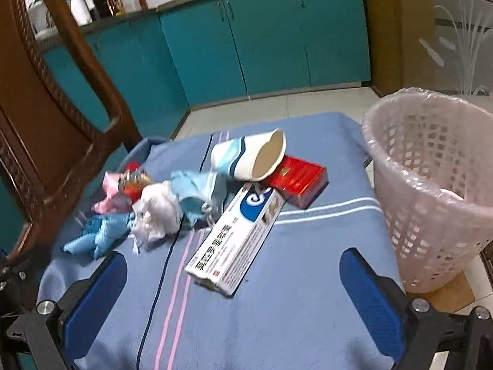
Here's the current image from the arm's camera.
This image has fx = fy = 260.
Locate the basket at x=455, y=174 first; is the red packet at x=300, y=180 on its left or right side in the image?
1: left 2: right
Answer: 1: left
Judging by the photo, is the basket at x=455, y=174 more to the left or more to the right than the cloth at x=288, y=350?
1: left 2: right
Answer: 2: right
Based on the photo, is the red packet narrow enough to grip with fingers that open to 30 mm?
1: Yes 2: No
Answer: 2: No
